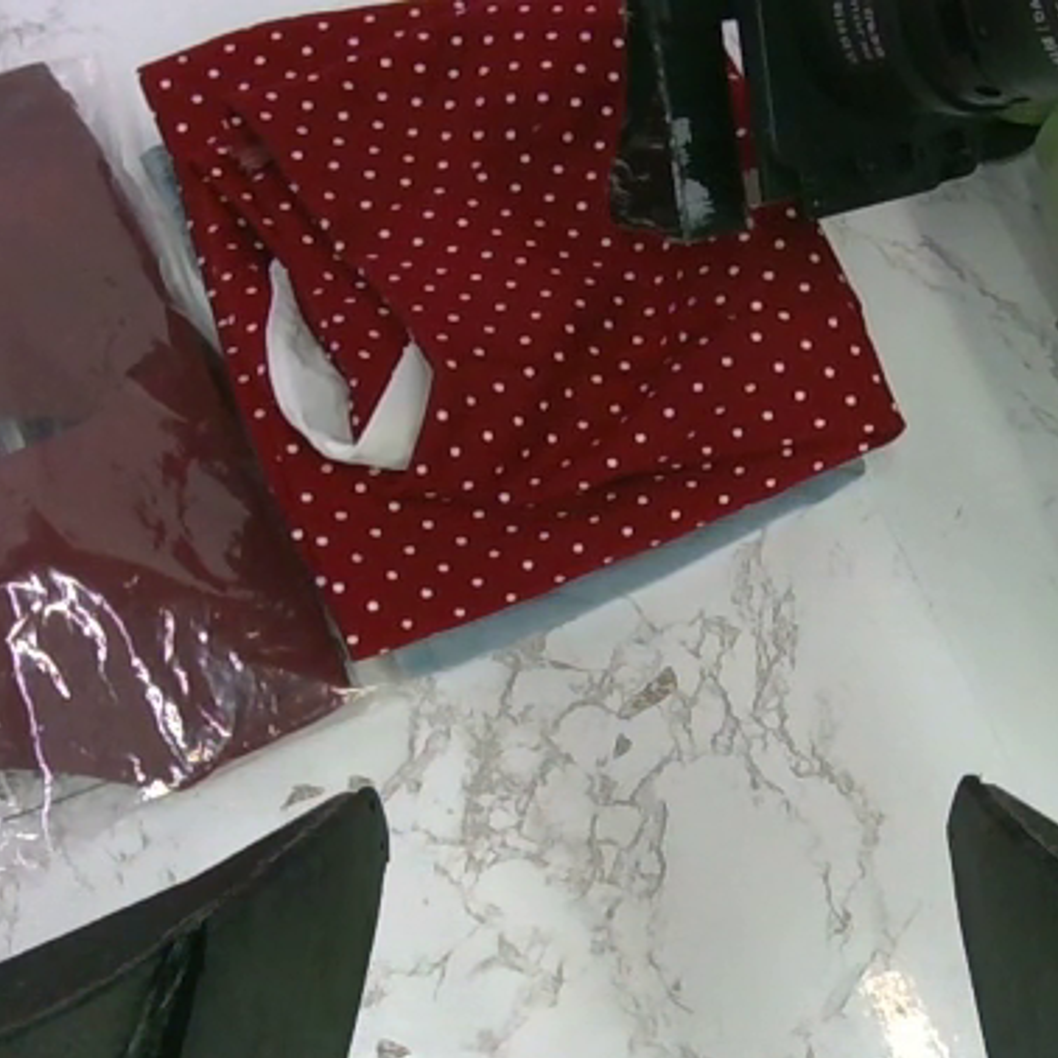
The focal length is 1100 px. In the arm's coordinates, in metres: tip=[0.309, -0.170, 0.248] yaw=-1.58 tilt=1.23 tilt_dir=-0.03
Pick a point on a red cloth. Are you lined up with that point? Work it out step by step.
Red cloth: at (20, 505)
Going straight down, the gripper lands at: (624, 969)
Error right in the image ≈ -0.206 m
Error up in the image ≈ 0.147 m
Image right, in the arm's axes = (cos(yaw), sin(yaw)) = (cos(-1.58), sin(-1.58)) = (-0.009, -1.000)
Image up, in the arm's axes = (-sin(yaw), cos(yaw)) = (1.000, -0.009)
Move = error right · image right + error up · image up = -0.206 · (-0.009, -1.000) + 0.147 · (1.000, -0.009) = (0.149, 0.205) m
New position = tip + move = (0.309, -0.170) + (0.149, 0.205) = (0.458, 0.035) m
Length of the move = √(0.149² + 0.205²) = 0.253 m
Lined up (within 0.02 m)? 0.253 ≥ 0.02, so no
